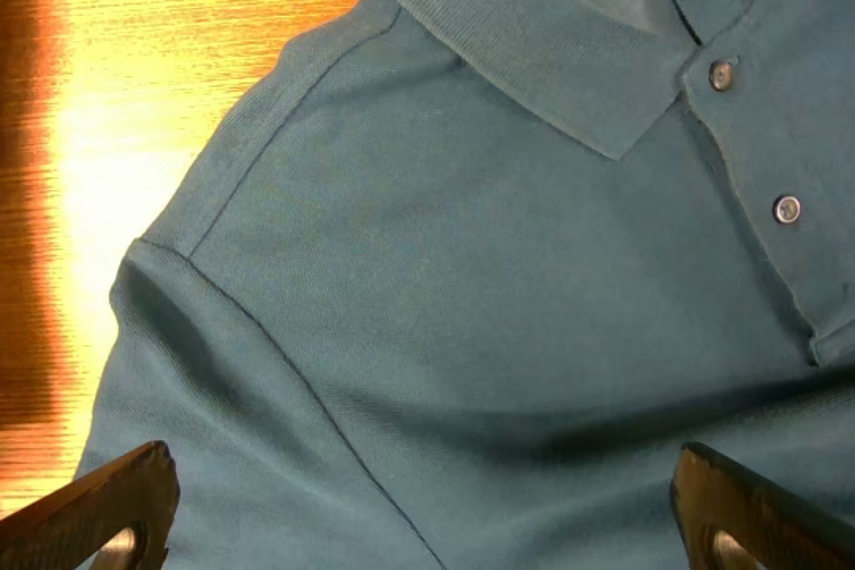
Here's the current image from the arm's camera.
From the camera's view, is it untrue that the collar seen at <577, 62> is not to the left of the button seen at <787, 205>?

Yes.

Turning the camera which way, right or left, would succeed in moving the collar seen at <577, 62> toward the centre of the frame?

Right.

